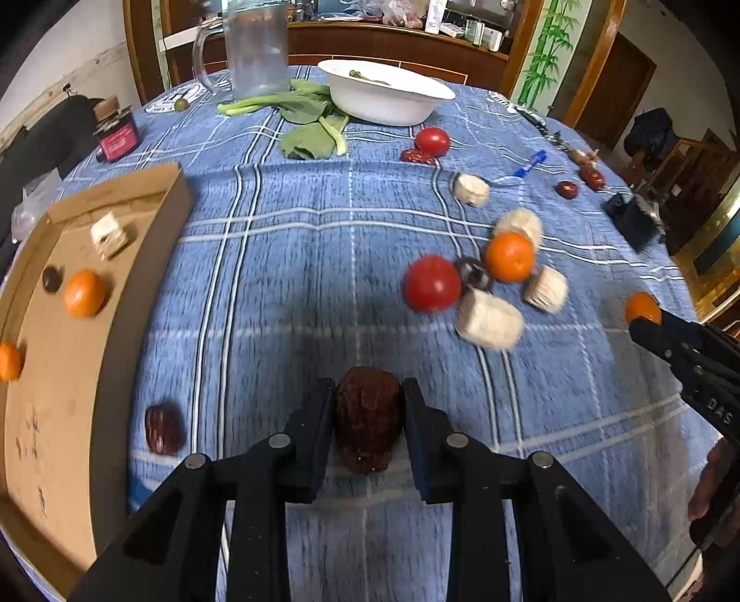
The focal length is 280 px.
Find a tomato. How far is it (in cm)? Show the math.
Pixel: (433, 287)
Edge pixels: (404, 291), (458, 275)
Size in the image = √((458 − 404)² + (291 − 275)²) = 56 px
Physical size ≈ 2.9 cm
Distance from the camera = focal length × physical size / size in the image = 280 × 2.9 / 56 = 14.5 cm
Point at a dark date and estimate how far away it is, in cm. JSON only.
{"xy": [368, 398], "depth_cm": 10.0}
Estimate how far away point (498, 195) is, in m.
0.220
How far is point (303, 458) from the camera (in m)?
0.070
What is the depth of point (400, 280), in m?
0.161
